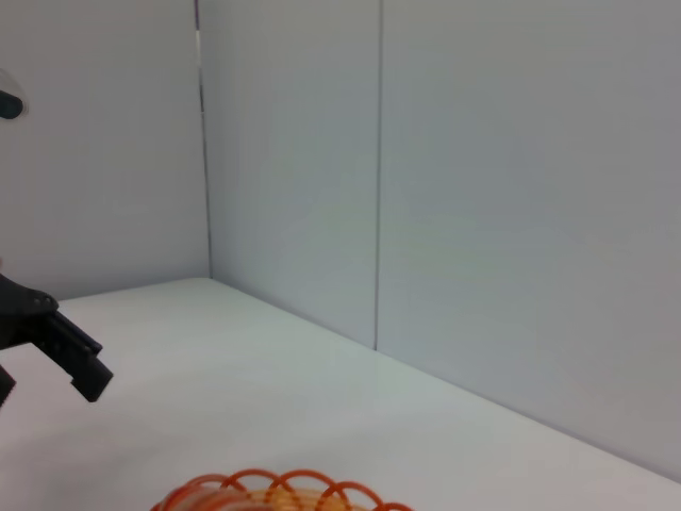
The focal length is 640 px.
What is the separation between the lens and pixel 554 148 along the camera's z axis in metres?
0.49

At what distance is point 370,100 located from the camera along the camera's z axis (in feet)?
2.12

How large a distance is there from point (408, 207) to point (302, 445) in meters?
0.25

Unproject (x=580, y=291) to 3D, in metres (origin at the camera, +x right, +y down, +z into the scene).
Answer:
(0.178, 0.026, 0.497)

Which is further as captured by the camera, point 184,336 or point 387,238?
point 184,336

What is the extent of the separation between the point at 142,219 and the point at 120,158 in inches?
3.67

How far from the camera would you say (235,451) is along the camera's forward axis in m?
0.50

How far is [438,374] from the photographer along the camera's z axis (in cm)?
63.6

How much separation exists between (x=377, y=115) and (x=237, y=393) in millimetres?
302

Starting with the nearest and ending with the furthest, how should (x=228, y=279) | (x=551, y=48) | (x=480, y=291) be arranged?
(x=551, y=48) < (x=480, y=291) < (x=228, y=279)

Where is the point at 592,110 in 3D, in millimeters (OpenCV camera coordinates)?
(174, -105, 463)

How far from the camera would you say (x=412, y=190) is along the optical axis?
62.1 centimetres

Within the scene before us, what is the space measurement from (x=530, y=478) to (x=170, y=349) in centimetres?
40.8

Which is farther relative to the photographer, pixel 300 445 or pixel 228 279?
pixel 228 279

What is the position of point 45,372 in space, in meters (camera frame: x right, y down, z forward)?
(-0.301, 0.115, 0.649)

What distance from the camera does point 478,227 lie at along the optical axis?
0.56 meters

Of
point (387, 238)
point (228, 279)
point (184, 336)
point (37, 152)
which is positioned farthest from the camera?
point (228, 279)

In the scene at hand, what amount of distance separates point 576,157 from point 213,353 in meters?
0.42

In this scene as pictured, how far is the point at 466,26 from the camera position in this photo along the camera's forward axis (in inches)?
21.15

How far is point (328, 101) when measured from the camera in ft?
2.31

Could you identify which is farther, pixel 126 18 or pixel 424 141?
pixel 126 18

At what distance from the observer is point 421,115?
23.41 inches

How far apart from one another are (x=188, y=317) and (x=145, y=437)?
303 mm
